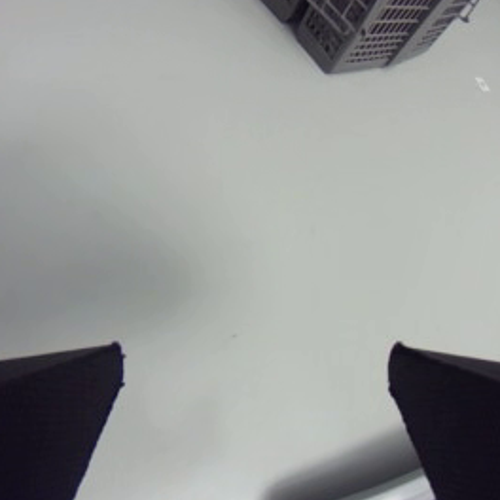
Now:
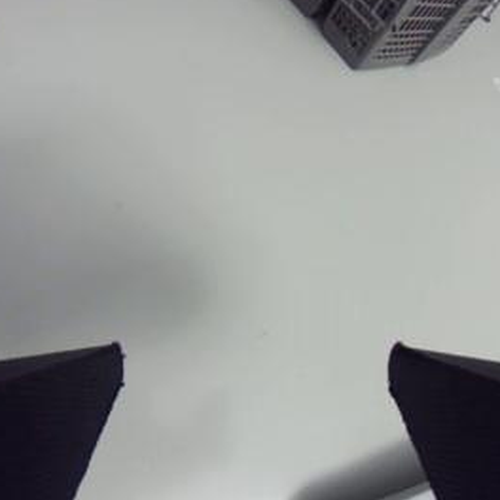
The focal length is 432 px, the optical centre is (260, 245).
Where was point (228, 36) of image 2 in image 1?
[203, 45]
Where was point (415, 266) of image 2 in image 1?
[387, 267]
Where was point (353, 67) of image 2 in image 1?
[326, 71]
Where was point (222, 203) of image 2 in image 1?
[194, 210]
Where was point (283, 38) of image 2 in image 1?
[258, 45]
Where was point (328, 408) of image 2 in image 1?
[298, 407]
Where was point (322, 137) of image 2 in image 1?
[295, 142]
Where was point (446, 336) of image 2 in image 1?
[418, 336]
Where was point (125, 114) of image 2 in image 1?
[102, 125]
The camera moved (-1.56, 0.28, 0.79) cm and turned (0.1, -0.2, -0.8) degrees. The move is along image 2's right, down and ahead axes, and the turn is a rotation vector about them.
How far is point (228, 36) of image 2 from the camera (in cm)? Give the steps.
Same point in image 1: (203, 45)
Lens distortion: too large to triangulate
Depth ≈ 28.2 cm
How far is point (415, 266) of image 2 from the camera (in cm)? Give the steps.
Same point in image 1: (387, 267)
Lens distortion: too large to triangulate
Depth ≈ 25.9 cm
